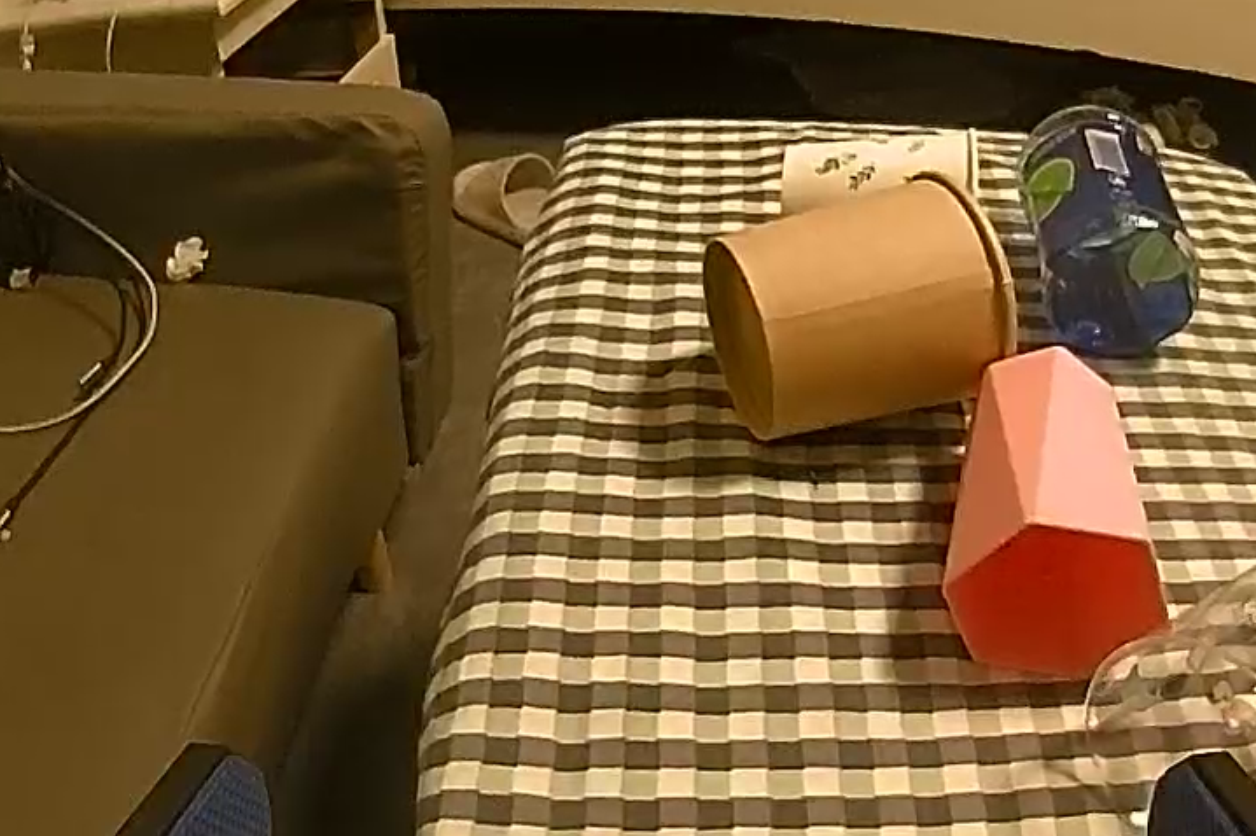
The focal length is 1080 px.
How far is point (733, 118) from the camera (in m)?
1.66
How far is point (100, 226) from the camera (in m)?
0.80
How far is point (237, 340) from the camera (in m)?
0.75
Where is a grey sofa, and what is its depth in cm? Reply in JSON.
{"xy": [46, 627], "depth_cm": 55.5}
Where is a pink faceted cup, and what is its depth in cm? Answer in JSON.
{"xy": [1048, 516], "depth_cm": 28.0}
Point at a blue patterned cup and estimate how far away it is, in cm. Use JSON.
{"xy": [1104, 233], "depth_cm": 40.5}
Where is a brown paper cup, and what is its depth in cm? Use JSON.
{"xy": [858, 303], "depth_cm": 34.1}
